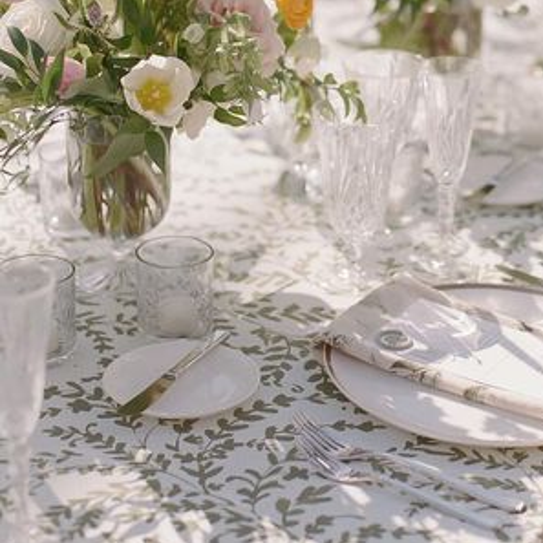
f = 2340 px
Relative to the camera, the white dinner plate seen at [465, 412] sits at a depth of 1.9 m.
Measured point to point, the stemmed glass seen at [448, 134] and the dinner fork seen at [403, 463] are 0.4 m apart.
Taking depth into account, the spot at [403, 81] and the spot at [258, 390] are 0.3 m apart.
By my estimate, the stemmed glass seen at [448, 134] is 2.1 m from the camera.
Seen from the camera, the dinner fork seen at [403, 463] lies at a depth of 1.8 m.
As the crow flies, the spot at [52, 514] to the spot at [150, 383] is 0.2 m.
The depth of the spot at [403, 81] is 2.0 m.
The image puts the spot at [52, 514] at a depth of 1.7 m.
